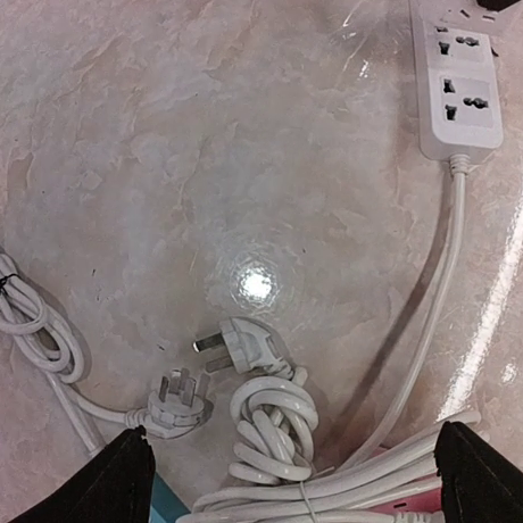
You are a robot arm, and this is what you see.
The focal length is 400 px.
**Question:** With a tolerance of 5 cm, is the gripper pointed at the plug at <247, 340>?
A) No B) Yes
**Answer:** A

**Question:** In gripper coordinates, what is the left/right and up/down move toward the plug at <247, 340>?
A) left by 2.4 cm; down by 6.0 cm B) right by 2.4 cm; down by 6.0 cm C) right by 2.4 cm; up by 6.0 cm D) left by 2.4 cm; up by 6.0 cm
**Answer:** A

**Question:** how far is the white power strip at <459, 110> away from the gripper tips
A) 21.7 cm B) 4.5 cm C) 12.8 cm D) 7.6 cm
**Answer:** A

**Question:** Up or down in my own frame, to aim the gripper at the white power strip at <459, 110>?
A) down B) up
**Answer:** B

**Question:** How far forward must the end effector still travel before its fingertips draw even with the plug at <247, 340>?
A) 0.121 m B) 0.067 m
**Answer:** A

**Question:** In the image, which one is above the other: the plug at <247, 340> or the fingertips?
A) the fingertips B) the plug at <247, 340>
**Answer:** B

